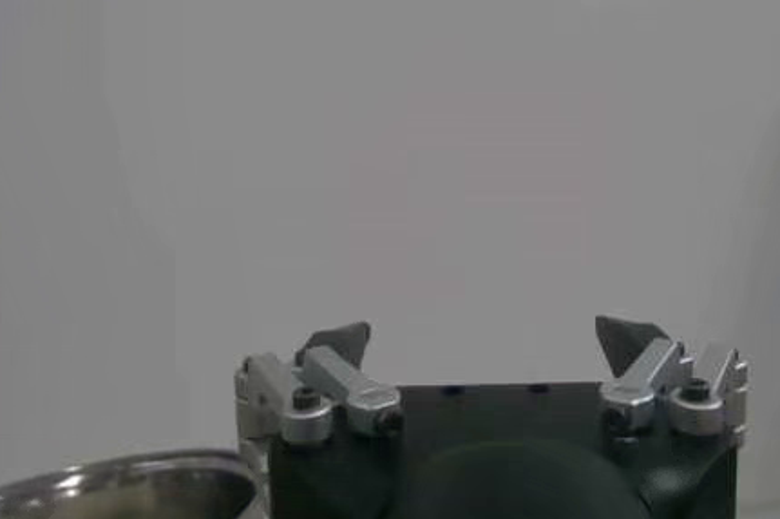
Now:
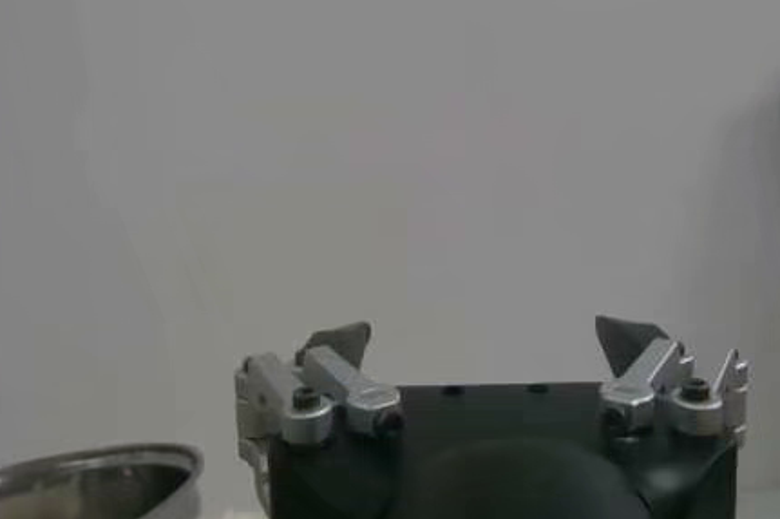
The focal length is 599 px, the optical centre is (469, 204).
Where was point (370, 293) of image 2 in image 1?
[419, 295]
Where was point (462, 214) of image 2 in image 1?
[510, 216]
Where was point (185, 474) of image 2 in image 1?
[248, 483]
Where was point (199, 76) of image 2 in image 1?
[253, 82]
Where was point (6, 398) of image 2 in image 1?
[82, 390]
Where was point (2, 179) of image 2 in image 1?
[73, 184]
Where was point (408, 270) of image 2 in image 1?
[456, 272]
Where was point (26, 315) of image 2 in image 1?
[97, 313]
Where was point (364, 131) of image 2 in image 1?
[413, 133]
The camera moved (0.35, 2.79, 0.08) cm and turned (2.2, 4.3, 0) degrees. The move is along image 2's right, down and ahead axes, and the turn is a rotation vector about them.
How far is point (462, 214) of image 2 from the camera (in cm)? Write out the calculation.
Same point in image 1: (510, 216)
Lens distortion: small
Corrected for the turn = (510, 216) rotated by (-2.2, -4.3, 0) degrees = (465, 239)
Disparity in y = 239 - 214 = 25 px
Pixels from centre = 239 - 204 = 35 px
Depth = (focal length · move down - pixels from centre · move ahead) / disparity = (599 · 2.79 - 35 · 0.08) / 25 = (1671.21 - 2.8) / 25 = 1668.41 / 25 = 66.7 cm
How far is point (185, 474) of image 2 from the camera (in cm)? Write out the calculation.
Same point in image 1: (248, 483)
Lens distortion: small
Corrected for the turn = (248, 483) rotated by (-2.2, -4.3, 0) degrees = (190, 521)
Disparity in y = 521 - 474 = 47 px
Pixels from centre = 521 - 204 = 317 px
Depth = (focal length · move down - pixels from centre · move ahead) / disparity = (599 · 2.79 - 317 · 0.08) / 47 = (1671.21 - 25.36) / 47 = 1645.85 / 47 = 35.0 cm
